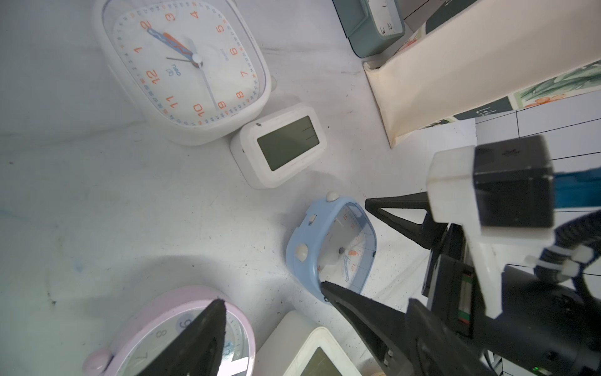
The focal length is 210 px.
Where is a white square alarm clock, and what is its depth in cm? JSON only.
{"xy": [278, 144], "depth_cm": 18.8}
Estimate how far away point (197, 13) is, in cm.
14.5
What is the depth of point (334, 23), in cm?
29.4
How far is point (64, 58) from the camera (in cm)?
13.0
